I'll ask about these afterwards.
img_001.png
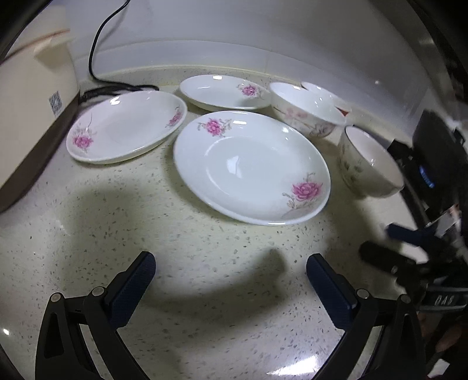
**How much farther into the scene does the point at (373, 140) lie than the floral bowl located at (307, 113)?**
Approx. 1.5 inches.

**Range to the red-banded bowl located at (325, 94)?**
Approx. 10.3 inches.

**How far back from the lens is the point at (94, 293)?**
Approx. 2.2 inches.

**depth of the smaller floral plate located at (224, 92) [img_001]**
Approx. 10.8 inches.

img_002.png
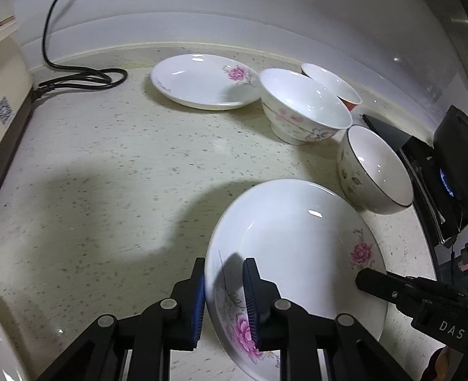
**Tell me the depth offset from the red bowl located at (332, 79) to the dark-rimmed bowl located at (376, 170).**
Approx. -2.3 inches.

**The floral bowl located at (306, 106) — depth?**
Approx. 9.2 inches.

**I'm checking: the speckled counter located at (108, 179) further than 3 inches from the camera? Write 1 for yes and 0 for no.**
1

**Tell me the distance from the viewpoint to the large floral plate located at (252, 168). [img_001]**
Approx. 6.8 inches.

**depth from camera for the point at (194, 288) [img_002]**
Approx. 3.4 inches.

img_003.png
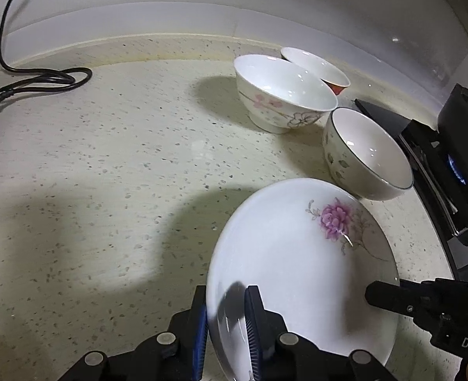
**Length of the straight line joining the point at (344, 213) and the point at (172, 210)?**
Approx. 5.1 inches.

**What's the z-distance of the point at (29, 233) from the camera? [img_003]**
Approx. 4.9 inches.

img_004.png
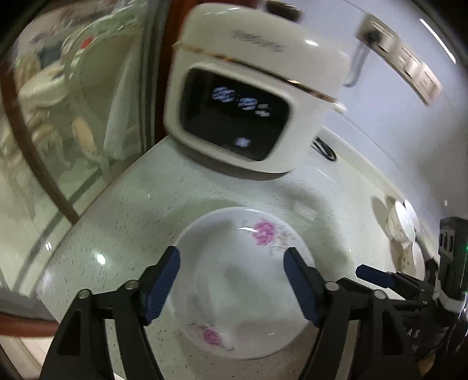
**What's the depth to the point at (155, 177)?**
Approx. 8.5 inches.

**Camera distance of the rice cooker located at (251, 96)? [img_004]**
Approx. 5.3 inches.

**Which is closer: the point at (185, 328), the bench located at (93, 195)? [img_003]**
The point at (185, 328).

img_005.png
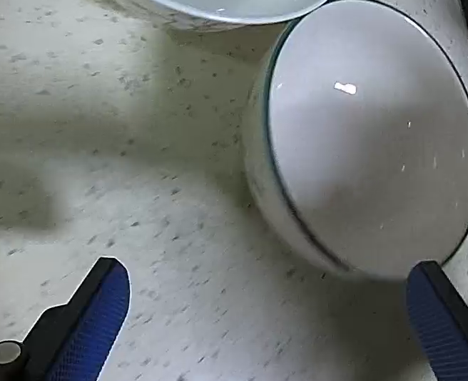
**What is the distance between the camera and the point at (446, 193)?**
Approx. 6.4 inches.

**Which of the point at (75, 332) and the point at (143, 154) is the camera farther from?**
The point at (143, 154).

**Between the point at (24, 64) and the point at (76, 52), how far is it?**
Approx. 0.8 inches.

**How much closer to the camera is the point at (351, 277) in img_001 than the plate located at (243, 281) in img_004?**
1.7 inches.

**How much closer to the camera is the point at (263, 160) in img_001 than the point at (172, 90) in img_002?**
1.9 inches.

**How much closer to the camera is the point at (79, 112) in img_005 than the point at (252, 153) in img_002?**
2.2 inches.

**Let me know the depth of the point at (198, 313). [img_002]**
Approx. 3.1 inches.

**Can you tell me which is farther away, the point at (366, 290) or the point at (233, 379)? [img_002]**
The point at (366, 290).

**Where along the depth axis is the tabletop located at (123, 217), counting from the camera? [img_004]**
Approx. 6.9 inches.

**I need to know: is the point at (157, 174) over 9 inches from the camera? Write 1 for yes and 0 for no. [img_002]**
0

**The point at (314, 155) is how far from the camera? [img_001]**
Approx. 6.8 inches.

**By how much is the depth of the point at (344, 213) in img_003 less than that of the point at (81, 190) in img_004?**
22.7 inches.

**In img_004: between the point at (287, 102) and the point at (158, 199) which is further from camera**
The point at (158, 199).

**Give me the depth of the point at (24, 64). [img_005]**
Approx. 5.6 inches.

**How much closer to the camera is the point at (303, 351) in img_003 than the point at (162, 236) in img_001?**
2.2 inches.

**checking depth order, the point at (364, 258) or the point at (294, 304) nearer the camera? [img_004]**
The point at (294, 304).

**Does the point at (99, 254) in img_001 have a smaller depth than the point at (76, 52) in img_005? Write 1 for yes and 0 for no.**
1

